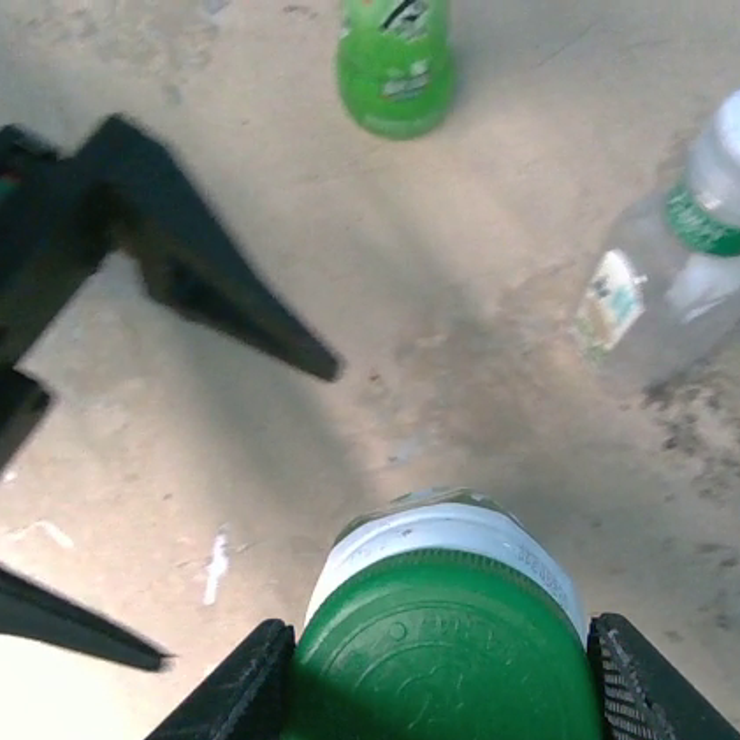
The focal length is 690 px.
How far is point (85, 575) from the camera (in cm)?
31.6
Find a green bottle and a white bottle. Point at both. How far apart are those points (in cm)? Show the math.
Green bottle: pixel (394, 60), depth ≈ 35.5 cm
White bottle: pixel (684, 268), depth ≈ 26.6 cm
Difference in the image plane ≈ 17.3 cm
Depth difference = 35.5 − 26.6 = 8.9 cm
Total distance = √(difference in the image plane² + depth difference²) = √(17.3² + 8.9²) = 19.5 cm
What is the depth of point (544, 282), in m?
0.38
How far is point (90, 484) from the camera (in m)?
0.33
